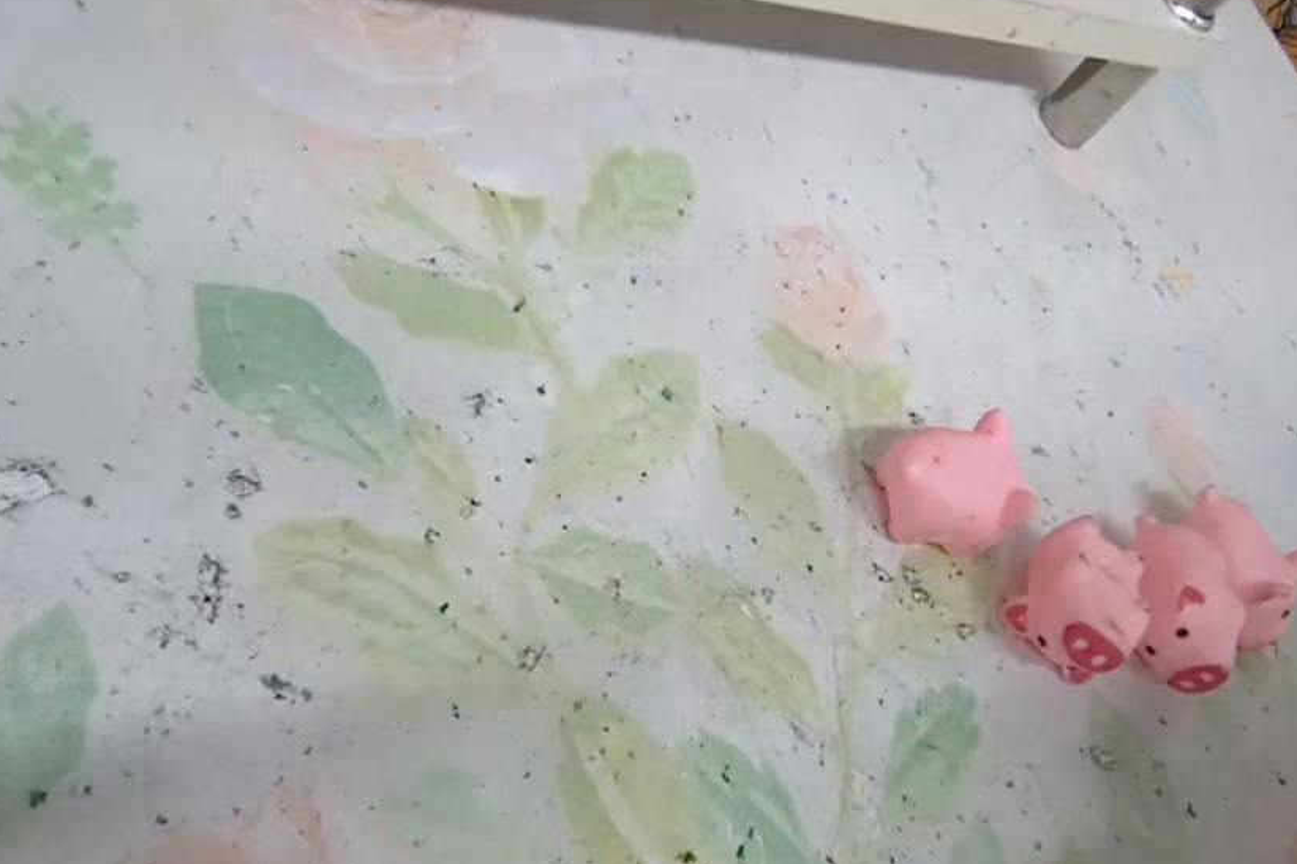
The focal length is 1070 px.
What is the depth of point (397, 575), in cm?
22.1
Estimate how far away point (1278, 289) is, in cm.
49.1
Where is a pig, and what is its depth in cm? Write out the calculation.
Location: (956, 492)
Opposite edges: (886, 510), (1021, 472)
Apparent span = sqrt((1021 - 886)**2 + (510 - 472)**2) = 140 px
Physical span ~ 4.0 cm
Depth = focal length * physical span / apparent span = 1070 * 4.0 / 140 = 30.6 cm
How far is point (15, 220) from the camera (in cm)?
21.5
